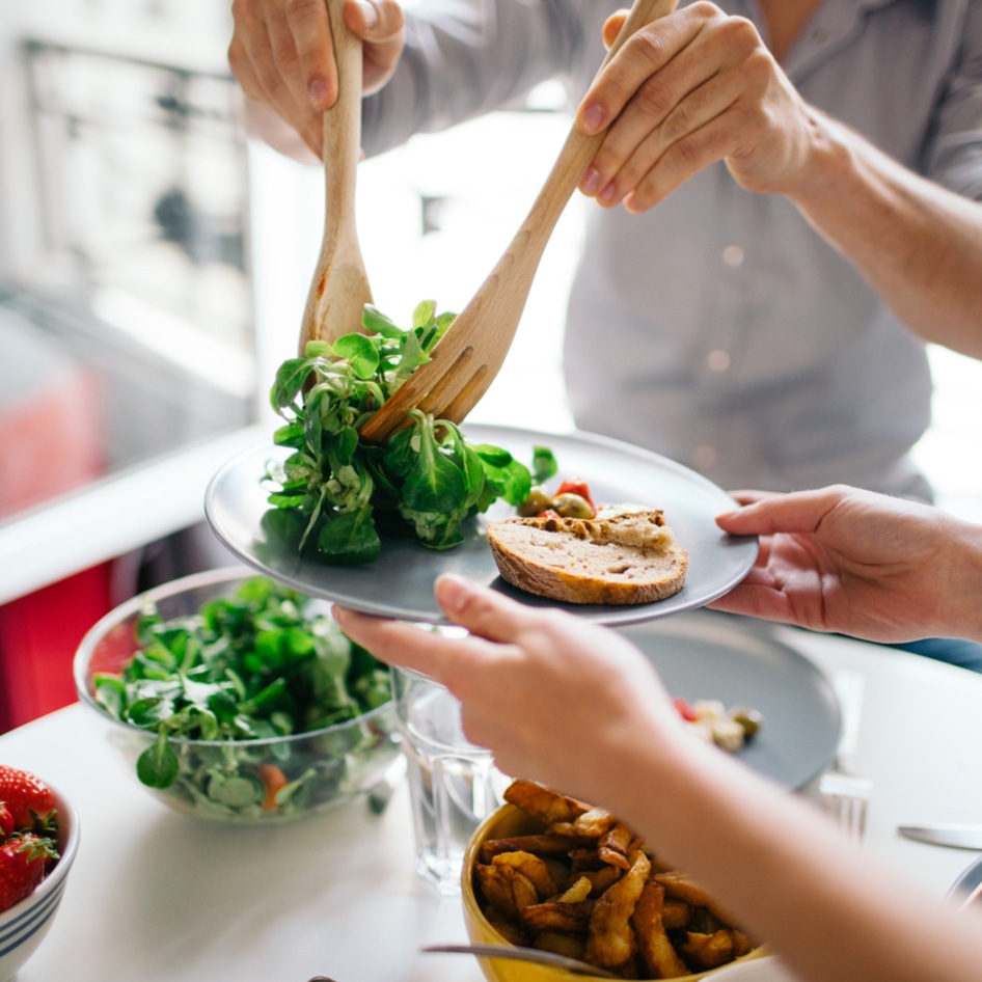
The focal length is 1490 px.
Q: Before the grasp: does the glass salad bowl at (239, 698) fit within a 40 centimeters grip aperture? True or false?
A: true
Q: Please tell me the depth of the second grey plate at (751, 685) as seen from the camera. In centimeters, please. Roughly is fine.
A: 96 centimeters
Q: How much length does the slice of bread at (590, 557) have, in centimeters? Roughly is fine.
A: 10 centimeters
